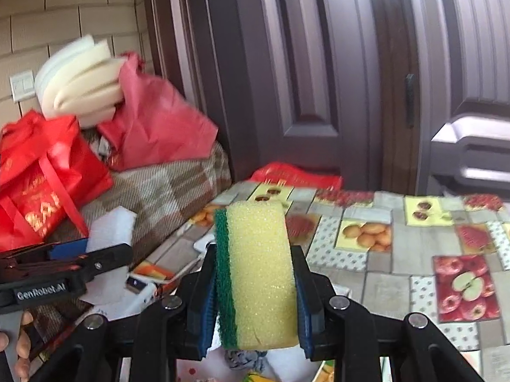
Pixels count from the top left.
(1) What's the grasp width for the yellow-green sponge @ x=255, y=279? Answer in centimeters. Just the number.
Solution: 2.6
